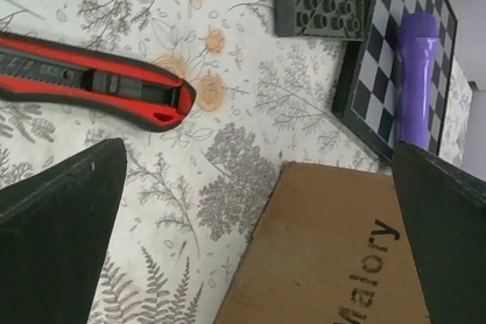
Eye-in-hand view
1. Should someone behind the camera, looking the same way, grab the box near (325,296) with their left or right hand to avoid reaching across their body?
Right.
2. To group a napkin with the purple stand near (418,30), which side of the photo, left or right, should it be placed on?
Right.
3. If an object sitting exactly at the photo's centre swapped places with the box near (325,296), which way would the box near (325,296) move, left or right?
Left.
